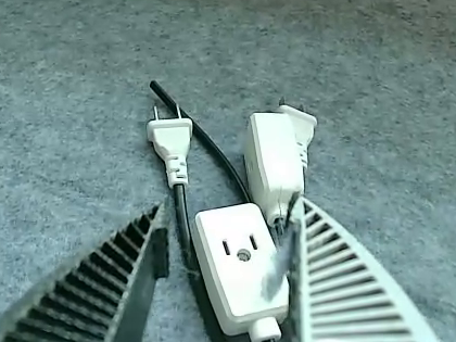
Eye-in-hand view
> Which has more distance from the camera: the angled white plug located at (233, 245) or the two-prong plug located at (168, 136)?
the two-prong plug
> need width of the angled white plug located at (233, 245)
~2.5 cm
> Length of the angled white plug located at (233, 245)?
~5.3 cm
